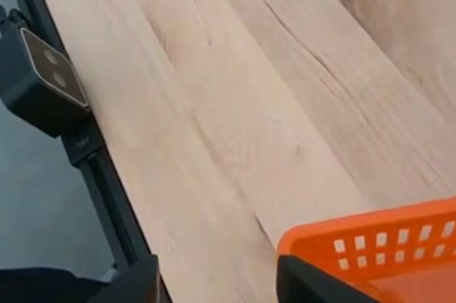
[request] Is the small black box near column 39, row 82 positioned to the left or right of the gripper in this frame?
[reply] left
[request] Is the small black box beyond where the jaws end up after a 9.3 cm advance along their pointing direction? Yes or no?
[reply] yes
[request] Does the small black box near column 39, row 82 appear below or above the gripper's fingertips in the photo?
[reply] above
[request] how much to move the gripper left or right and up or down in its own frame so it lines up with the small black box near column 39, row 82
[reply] 8.5 cm left; 3.4 cm up
